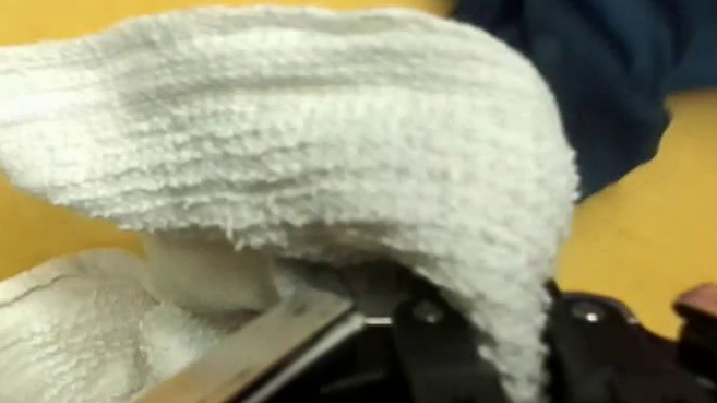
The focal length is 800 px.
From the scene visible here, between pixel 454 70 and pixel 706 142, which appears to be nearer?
pixel 454 70

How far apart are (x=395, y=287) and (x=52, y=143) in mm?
71

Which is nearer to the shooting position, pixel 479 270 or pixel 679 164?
pixel 479 270

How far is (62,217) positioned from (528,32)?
0.17 m

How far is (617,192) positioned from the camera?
0.38 metres

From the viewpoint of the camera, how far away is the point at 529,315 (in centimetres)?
13.0

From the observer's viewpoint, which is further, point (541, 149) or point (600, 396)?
point (541, 149)

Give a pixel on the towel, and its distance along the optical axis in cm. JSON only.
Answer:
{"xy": [285, 121], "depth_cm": 13.9}

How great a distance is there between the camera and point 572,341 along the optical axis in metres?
0.13

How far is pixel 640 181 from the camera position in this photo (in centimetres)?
38.4

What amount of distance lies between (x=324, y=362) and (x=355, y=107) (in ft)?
0.15

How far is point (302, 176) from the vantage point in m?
0.14

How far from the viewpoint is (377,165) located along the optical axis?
13.4 cm

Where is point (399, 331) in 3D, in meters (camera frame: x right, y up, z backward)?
(0.006, -0.021, -0.127)

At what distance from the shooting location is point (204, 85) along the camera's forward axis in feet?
0.47

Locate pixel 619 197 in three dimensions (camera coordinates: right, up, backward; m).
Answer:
(0.122, 0.002, -0.379)

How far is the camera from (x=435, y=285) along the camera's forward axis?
137 mm

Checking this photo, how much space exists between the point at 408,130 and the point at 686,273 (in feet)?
1.04
